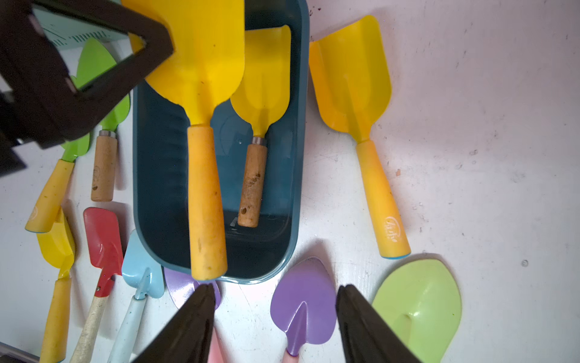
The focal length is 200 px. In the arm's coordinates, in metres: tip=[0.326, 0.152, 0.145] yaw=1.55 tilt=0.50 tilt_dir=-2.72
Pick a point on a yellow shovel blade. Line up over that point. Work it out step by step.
Yellow shovel blade: pixel (55, 241)
Where the gripper would land: (310, 228)
Error right in the image ≈ -0.384 m
Error up in the image ≈ -0.039 m
Image right, in the arm's axes = (cos(yaw), sin(yaw)) = (cos(1.55), sin(1.55)) = (0.021, 1.000)
Image up, in the arm's axes = (-sin(yaw), cos(yaw)) = (-1.000, 0.021)
Move = error right × image right + error up × image up = -0.384 × (0.021, 1.000) + (-0.039) × (-1.000, 0.021) = (0.031, -0.385) m
New position = tip + move = (0.326, 0.152) + (0.031, -0.385) = (0.357, -0.233) m
Length of the move = √(0.031² + (-0.385)²) = 0.386 m
Lined up to begin with (within 0.02 m)? 0.386 ≥ 0.02, so no
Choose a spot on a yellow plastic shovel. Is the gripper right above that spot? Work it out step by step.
Yellow plastic shovel: pixel (351, 81)
Where the gripper would land: (310, 228)
Error right in the image ≈ 0.041 m
Error up in the image ≈ 0.142 m
Image right, in the arm's axes = (cos(yaw), sin(yaw)) = (cos(1.55), sin(1.55)) = (0.021, 1.000)
Image up, in the arm's axes = (-sin(yaw), cos(yaw)) = (-1.000, 0.021)
Move = error right × image right + error up × image up = 0.041 × (0.021, 1.000) + 0.142 × (-1.000, 0.021) = (-0.141, 0.044) m
New position = tip + move = (0.326, 0.152) + (-0.141, 0.044) = (0.185, 0.196) m
Length of the move = √((-0.141)² + 0.044²) = 0.148 m
Lined up (within 0.02 m)? 0.148 ≥ 0.02, so no
